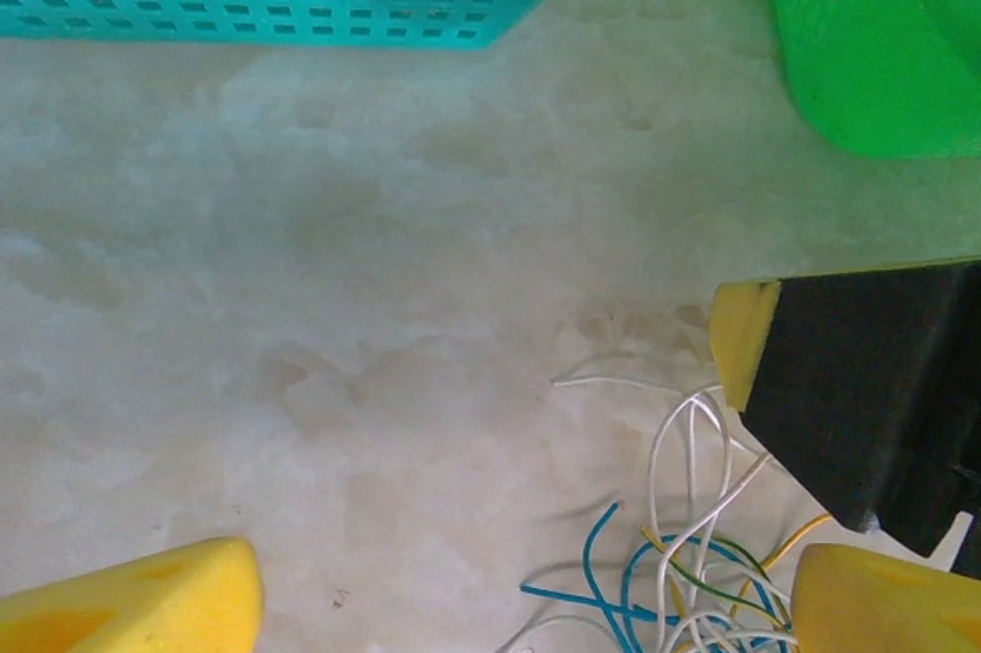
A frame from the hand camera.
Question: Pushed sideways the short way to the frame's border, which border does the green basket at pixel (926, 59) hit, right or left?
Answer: right

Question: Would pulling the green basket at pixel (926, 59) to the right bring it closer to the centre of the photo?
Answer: no

